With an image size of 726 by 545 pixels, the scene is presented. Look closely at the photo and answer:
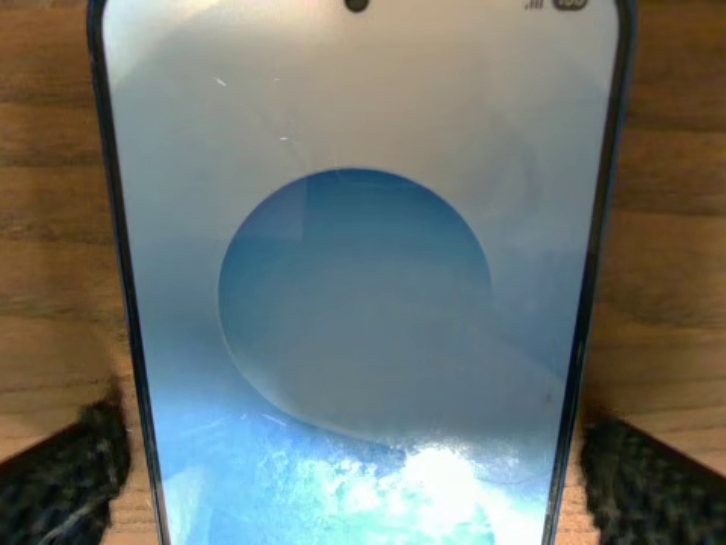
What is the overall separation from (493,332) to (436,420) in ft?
0.062

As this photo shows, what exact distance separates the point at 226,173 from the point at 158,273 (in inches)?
0.79

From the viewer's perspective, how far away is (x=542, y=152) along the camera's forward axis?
73 millimetres

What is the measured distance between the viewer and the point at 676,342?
0.291ft

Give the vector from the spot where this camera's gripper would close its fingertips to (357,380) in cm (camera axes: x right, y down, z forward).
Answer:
(0.2, -1.5, -1.1)

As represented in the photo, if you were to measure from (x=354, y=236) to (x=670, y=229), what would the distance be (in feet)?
0.175

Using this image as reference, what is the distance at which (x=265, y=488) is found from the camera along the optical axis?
0.091 metres

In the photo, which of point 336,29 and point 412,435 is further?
point 412,435

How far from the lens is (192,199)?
0.243 feet

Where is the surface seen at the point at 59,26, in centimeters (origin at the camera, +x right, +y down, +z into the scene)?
(-4.6, -3.7, 7.3)

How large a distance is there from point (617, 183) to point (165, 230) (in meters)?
0.073

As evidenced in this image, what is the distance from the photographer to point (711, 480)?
0.229ft

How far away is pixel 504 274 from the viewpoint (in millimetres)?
79

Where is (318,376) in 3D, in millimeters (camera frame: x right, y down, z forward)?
(-8, 18, 84)

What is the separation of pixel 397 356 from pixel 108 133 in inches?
2.23

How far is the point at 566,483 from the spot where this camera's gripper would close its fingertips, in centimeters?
4.4

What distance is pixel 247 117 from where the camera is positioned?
70mm

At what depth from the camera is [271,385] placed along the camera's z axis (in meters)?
0.084

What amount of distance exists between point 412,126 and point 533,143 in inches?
0.71

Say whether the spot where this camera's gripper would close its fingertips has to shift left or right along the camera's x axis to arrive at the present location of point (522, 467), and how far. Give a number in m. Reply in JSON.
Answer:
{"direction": "right", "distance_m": 0.032}

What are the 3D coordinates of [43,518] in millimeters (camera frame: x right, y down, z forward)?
(-50, 39, 76)

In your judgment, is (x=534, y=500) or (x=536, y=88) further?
(x=534, y=500)

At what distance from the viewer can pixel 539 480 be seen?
0.093m
